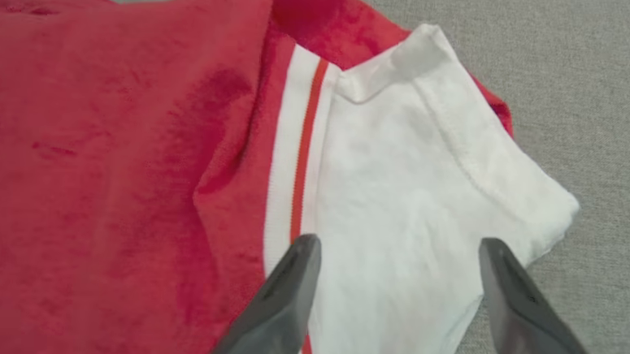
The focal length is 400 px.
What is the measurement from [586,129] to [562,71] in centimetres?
4.1

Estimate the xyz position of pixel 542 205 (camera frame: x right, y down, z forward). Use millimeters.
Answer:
(80, 10, 130)

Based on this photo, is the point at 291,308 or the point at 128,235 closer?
the point at 291,308

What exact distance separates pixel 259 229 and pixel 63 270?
0.07 metres

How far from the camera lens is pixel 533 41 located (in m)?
0.22

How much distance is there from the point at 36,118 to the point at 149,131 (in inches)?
1.74

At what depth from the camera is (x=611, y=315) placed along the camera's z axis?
13.9cm

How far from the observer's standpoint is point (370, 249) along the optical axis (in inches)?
5.62

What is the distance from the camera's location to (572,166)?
0.572 ft

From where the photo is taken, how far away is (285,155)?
0.14 m

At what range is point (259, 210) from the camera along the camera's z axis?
137 mm

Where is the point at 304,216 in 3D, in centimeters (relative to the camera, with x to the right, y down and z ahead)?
(-0.3, 1.4, 13.9)

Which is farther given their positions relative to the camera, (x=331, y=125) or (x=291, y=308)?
(x=331, y=125)

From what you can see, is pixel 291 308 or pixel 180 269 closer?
pixel 291 308

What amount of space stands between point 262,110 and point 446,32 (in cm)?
13.6

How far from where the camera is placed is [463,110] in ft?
0.47

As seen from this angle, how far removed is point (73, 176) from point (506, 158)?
15.1 cm

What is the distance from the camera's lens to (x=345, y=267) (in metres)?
0.14

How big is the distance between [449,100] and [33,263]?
0.15 meters

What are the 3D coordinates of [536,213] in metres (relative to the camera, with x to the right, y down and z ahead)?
(0.077, 0.012, 0.129)

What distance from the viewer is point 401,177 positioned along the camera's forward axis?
147 mm
